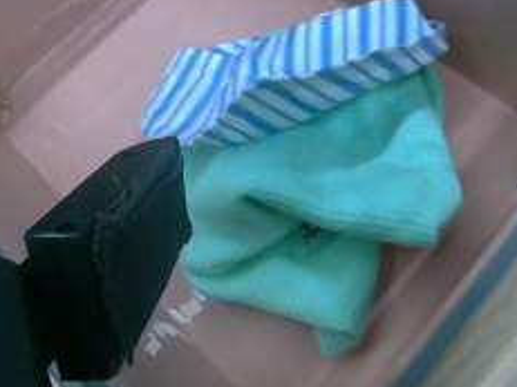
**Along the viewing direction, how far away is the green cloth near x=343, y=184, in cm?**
About 18.1 centimeters

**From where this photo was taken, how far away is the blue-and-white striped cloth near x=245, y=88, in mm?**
About 176 millimeters

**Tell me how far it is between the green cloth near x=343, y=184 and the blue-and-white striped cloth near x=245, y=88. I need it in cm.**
About 5.0 centimeters

